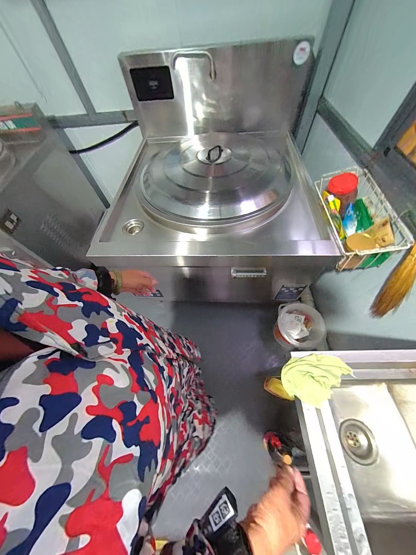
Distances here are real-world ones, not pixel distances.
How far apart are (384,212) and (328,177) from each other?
29.0cm

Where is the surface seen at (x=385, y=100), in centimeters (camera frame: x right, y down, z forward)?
(121.2, -120.6, 123.7)

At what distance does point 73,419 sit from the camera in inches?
6.14

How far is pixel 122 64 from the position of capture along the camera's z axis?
3.469ft

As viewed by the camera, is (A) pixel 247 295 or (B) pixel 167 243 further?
(A) pixel 247 295

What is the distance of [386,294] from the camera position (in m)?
0.735

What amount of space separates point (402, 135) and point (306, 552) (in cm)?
162.2

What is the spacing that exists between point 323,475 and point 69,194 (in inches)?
76.03

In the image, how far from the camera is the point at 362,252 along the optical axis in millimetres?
672

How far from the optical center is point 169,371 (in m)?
0.337

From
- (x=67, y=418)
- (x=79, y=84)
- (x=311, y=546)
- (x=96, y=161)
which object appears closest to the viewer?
(x=67, y=418)

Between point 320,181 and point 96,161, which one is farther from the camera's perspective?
point 96,161

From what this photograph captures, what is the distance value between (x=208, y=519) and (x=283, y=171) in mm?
1265

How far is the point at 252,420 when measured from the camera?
3.330 feet

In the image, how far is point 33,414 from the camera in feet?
0.450

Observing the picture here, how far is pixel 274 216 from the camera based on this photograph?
86.3cm

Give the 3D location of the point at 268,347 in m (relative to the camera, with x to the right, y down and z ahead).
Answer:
(0.407, 0.468, 1.217)

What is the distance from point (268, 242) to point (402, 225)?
1.597 ft

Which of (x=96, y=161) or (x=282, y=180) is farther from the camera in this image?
(x=96, y=161)

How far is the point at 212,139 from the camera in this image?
1.121 meters

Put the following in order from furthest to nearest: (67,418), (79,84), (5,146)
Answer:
(79,84) → (5,146) → (67,418)

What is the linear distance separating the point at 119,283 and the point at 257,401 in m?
1.057

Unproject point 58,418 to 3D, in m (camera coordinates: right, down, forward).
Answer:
(-0.122, 0.116, 0.149)
